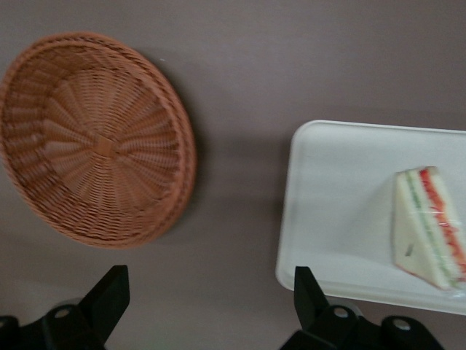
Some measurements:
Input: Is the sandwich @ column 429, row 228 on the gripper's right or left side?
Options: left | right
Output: right
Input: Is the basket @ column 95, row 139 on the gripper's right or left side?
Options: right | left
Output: left
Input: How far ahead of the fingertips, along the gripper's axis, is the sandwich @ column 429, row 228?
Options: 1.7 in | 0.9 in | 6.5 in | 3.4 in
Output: 6.5 in
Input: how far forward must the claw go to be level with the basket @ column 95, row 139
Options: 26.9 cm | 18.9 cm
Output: 26.9 cm
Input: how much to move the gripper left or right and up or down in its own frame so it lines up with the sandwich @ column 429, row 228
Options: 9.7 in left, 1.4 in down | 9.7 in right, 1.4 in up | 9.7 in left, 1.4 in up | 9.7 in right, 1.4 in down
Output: 9.7 in right, 1.4 in down
